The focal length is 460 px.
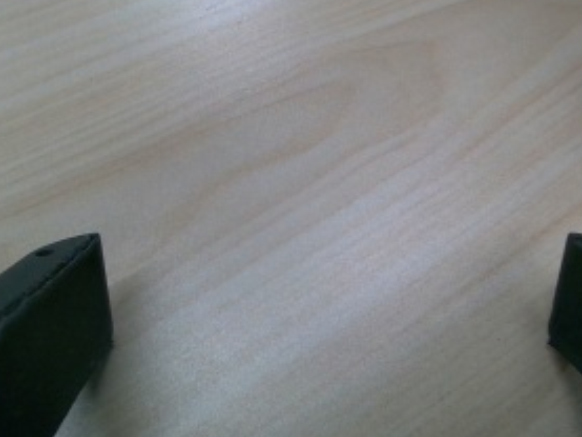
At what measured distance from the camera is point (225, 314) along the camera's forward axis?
10.4 cm

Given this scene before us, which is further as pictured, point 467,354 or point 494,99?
point 494,99

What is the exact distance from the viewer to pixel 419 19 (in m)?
0.147

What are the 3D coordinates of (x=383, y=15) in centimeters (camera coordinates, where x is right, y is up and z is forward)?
(3.0, 6.5, 14.7)

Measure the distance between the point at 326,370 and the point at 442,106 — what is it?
0.081 m

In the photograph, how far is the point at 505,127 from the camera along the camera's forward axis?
12.8 cm

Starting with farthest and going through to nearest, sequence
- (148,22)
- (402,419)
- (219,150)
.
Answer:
(148,22) > (219,150) > (402,419)

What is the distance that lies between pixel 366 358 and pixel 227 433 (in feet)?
0.109

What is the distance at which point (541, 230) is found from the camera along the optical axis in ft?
0.376

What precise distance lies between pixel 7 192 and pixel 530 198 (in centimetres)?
13.6

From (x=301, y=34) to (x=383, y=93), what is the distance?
0.033 meters

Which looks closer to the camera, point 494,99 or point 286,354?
point 286,354

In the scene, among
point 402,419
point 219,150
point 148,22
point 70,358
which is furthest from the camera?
point 148,22

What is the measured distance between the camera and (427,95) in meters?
0.133

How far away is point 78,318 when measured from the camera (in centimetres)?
7.6

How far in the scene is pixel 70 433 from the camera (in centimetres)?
9.3

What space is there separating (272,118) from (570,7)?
107 mm

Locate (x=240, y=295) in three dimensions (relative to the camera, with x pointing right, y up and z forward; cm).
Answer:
(-1.2, -1.8, 10.6)

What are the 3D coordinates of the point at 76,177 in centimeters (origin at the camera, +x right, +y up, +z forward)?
(-5.7, 1.1, 11.9)

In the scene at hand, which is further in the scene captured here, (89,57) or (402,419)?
(89,57)

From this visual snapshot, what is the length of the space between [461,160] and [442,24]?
0.169 ft

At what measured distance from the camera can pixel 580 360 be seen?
8.3 centimetres

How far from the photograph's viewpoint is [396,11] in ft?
0.485
